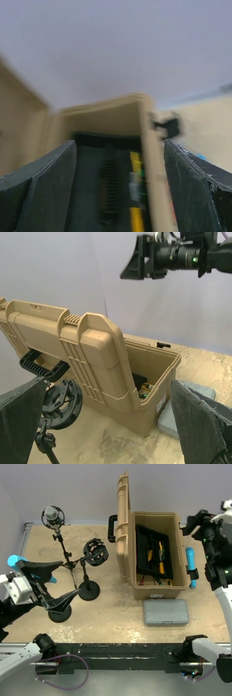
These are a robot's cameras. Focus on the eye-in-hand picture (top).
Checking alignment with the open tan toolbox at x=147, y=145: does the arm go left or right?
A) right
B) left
A) right
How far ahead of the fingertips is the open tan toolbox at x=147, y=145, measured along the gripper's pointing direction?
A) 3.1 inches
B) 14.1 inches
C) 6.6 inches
C) 6.6 inches
